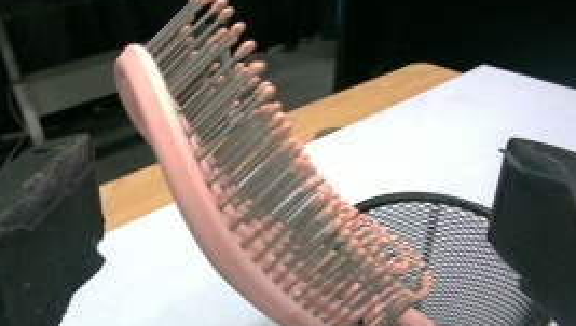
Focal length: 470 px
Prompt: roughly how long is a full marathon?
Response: about 42 kilometres

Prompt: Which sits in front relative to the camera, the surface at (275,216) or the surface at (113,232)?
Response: the surface at (275,216)

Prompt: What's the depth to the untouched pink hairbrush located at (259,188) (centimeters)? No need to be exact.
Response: 10 centimetres

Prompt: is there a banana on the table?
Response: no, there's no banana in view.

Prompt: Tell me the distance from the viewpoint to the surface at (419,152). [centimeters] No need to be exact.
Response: 45 centimetres

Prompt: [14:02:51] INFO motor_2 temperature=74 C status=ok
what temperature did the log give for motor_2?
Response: the log gave 74 c for motor_2.

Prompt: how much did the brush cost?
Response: i can't tell what it cost from a photo.

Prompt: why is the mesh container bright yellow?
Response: the mesh container is actually black, not yellow.

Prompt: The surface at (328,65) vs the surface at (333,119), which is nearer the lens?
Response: the surface at (333,119)

